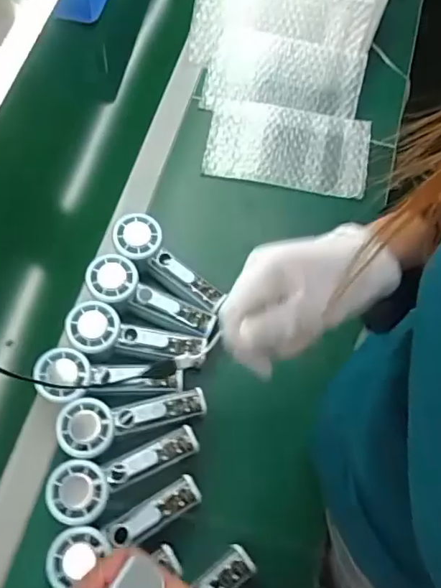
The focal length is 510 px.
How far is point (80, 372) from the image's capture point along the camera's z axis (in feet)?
1.734

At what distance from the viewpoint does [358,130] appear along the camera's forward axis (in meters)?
0.726

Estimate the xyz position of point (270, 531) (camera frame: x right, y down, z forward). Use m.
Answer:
(0.054, 0.261, 0.576)

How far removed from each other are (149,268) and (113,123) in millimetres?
970

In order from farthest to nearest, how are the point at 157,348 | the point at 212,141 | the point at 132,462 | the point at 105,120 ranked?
1. the point at 105,120
2. the point at 212,141
3. the point at 157,348
4. the point at 132,462

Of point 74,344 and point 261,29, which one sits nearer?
point 74,344

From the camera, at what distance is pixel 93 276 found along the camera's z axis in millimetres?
566

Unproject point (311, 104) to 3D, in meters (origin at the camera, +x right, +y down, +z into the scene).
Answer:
(0.127, -0.267, 0.733)

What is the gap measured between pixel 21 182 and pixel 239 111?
96.2 centimetres

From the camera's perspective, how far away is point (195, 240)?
0.730 m

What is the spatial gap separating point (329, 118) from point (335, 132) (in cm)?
2.5

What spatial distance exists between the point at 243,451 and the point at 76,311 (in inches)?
9.82

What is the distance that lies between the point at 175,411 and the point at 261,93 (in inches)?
18.23

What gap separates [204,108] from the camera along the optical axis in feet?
2.425

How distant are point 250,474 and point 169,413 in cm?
13.2

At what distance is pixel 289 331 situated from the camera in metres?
0.299

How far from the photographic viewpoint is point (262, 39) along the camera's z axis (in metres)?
0.728

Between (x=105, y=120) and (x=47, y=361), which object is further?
(x=105, y=120)

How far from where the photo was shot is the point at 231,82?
73.0cm

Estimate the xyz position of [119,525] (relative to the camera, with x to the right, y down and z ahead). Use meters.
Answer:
(-0.097, 0.221, 0.489)

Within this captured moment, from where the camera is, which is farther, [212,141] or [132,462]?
[212,141]

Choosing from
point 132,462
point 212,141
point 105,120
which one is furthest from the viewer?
point 105,120

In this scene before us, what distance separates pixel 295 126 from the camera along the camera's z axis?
71.6 centimetres
